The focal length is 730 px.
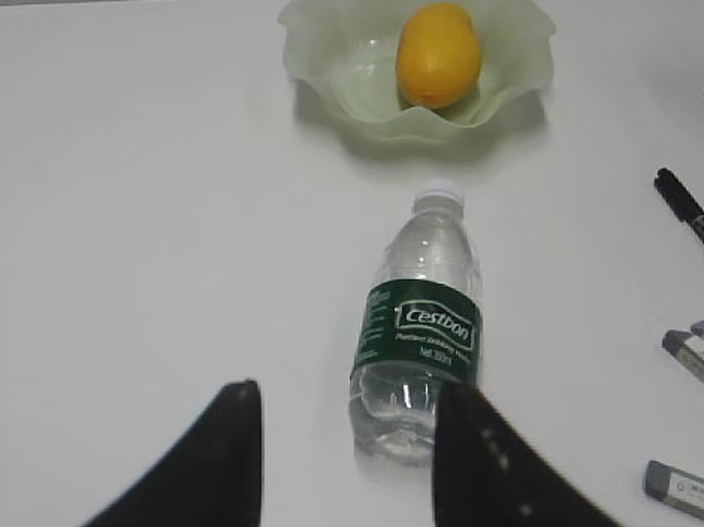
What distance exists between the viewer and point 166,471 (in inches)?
3.50

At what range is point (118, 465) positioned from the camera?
1.233ft

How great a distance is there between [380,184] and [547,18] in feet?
0.61

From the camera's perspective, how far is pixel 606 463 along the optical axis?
0.38 meters

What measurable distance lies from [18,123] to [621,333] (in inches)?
17.85

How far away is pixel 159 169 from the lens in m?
0.52

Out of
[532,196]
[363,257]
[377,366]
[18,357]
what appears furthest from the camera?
[532,196]

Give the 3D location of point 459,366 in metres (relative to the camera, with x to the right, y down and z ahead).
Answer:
(0.053, 0.051, 0.366)

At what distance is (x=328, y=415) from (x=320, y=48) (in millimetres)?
317

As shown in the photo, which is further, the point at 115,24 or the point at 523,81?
the point at 115,24

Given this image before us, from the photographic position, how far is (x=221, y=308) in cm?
44.2

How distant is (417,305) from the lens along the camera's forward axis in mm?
380

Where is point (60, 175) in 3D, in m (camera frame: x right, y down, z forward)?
(-0.208, -0.063, 0.518)

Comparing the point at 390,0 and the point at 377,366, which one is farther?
the point at 390,0

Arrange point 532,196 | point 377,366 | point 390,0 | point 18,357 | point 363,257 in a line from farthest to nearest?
1. point 390,0
2. point 532,196
3. point 363,257
4. point 18,357
5. point 377,366

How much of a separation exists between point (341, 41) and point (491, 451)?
55.1cm

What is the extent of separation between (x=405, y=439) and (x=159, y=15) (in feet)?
1.55

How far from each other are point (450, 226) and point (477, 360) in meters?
0.09

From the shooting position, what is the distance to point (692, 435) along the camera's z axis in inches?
15.50

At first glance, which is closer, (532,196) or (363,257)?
(363,257)

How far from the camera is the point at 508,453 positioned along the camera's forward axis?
0.09 m

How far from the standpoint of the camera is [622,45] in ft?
2.08

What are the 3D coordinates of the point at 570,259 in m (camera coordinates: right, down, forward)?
(0.139, -0.003, 0.473)
